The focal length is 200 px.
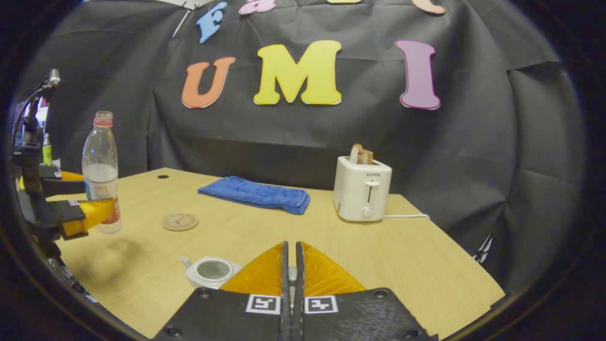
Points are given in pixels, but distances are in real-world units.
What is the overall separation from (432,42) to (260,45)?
75.3 cm

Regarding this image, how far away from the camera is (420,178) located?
2.094 ft

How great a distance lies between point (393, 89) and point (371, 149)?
0.863 feet

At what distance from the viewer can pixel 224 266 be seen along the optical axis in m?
0.201

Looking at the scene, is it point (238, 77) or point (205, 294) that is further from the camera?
point (238, 77)

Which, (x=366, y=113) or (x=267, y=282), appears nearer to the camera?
(x=267, y=282)

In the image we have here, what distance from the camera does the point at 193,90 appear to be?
2.623 ft

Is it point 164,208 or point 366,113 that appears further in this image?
point 366,113

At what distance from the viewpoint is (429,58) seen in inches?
18.58

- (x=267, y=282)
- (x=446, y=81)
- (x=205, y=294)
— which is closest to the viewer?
(x=205, y=294)

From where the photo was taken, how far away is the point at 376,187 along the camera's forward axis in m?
0.459

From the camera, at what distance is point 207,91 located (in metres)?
0.787

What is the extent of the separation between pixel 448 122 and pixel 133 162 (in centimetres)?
152.1

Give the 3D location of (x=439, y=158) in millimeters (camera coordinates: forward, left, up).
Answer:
(580, -505, 40)

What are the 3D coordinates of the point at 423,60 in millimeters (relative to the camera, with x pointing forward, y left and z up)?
(484, -447, 438)

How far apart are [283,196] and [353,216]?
0.773 feet

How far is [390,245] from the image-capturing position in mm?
365

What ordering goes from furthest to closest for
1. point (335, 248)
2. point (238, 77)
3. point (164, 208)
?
1. point (238, 77)
2. point (164, 208)
3. point (335, 248)

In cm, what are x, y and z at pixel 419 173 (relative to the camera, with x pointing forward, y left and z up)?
(63.6, -44.2, -2.1)

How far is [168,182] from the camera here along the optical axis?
649mm

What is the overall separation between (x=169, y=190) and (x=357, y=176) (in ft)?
2.045

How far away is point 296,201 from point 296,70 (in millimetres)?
567

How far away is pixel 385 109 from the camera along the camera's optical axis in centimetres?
60.2
